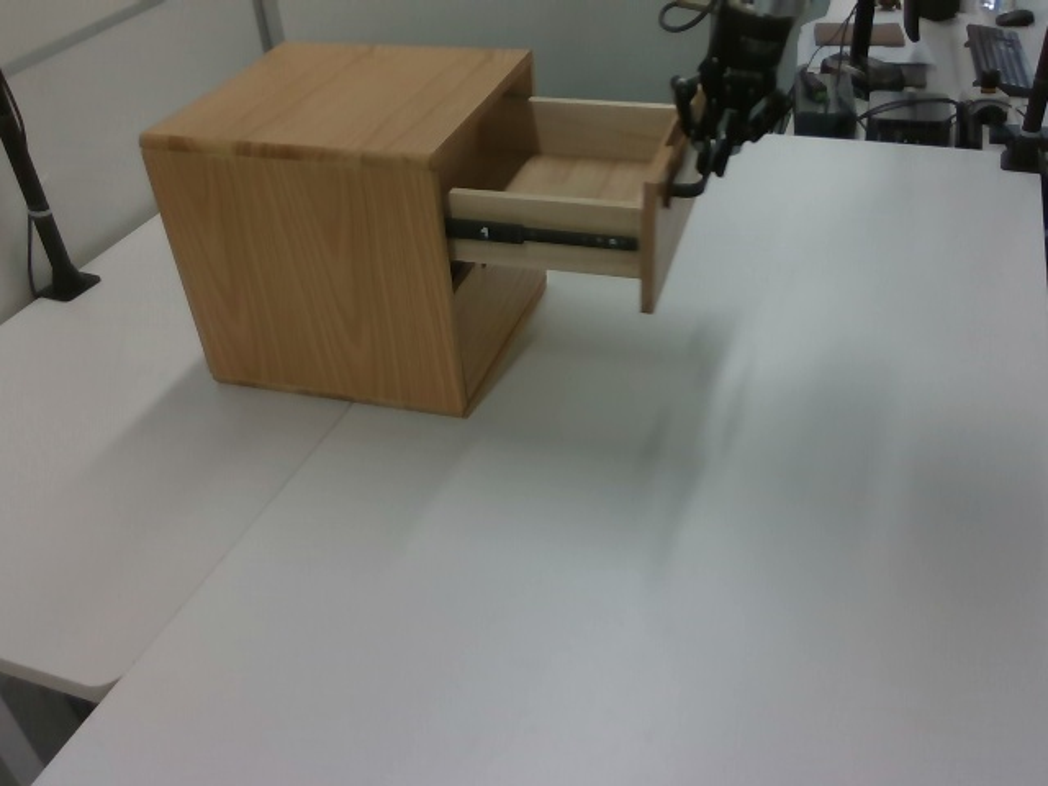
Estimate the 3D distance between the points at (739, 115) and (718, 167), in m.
0.068
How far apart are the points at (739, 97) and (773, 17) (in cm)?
9.1
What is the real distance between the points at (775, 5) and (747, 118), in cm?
12.8
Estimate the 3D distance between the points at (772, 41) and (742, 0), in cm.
5.2
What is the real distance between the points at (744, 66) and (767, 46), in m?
0.028
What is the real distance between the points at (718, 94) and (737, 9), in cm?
8.8
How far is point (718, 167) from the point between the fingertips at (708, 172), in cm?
1.2
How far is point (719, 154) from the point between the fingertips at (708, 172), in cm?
2.3
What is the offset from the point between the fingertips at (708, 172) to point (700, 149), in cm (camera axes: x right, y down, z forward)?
-1.4, -1.9, -2.6
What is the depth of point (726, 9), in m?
1.006
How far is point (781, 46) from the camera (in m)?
0.999
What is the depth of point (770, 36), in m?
0.982
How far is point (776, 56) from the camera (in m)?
1.002
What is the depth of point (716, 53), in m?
1.010
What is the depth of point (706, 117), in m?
1.066
